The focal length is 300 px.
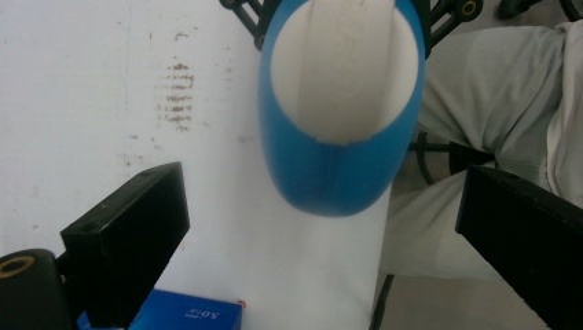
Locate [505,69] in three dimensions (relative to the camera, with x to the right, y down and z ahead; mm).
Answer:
(282, -127, 392)

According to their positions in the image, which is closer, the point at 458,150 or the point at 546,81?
the point at 546,81

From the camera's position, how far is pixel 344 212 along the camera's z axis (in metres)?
0.112

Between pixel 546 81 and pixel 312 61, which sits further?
pixel 546 81

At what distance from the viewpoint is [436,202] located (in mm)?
463

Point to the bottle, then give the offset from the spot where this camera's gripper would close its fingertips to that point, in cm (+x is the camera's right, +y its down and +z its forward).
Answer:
[333,171], offset (0.3, -0.6, -2.4)

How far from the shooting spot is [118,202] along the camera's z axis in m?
0.070

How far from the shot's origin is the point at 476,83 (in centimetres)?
40.4

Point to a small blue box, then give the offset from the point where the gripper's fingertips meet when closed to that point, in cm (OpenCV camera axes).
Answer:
(186,316), offset (-12.1, 15.2, 19.8)

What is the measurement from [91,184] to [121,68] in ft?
0.461

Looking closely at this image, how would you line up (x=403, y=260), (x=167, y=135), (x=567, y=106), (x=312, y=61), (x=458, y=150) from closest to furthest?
(x=312, y=61) → (x=167, y=135) → (x=567, y=106) → (x=403, y=260) → (x=458, y=150)

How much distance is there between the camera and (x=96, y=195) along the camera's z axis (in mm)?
349

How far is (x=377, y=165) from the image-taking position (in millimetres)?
90

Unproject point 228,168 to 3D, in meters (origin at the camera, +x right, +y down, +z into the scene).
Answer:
(-0.069, 0.003, 0.329)

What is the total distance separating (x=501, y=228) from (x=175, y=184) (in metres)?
0.092

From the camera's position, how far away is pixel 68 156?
0.348 metres

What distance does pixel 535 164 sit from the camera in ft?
1.294

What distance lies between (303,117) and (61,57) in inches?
15.45

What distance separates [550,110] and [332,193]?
446 millimetres
